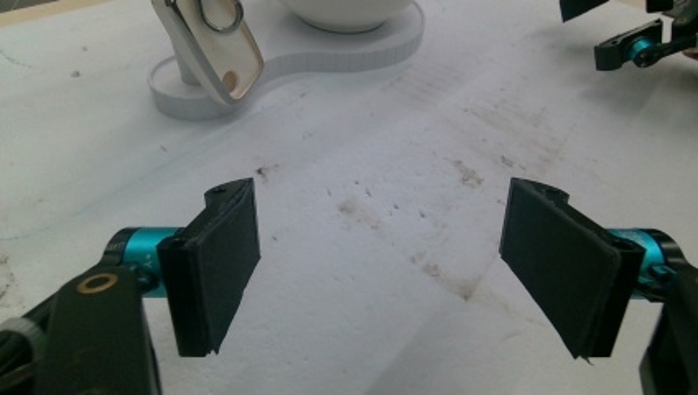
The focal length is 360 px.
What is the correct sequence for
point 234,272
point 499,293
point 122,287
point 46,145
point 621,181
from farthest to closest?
point 621,181, point 46,145, point 499,293, point 234,272, point 122,287

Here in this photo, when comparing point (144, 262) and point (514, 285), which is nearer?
point (144, 262)

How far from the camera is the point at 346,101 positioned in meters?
0.242

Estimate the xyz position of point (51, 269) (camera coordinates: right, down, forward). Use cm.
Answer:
(-12.3, 3.0, 14.7)

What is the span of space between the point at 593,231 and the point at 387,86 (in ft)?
0.668

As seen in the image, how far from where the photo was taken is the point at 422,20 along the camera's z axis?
12.07 inches

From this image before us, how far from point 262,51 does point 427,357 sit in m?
0.216

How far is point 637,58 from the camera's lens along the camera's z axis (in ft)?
0.881

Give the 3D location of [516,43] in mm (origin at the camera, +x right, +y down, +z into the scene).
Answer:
(152, -141, 325)

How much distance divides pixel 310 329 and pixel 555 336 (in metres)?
0.103

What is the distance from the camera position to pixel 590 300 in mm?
73

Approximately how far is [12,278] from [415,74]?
25.9 cm

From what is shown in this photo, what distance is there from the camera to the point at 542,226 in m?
0.089

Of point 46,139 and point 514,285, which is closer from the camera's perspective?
point 514,285

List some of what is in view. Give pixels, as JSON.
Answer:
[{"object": "metal ring", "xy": [224, 30]}]

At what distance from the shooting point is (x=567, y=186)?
0.208 m

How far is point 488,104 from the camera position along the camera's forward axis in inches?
10.06

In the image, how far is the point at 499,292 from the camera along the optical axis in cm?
16.0
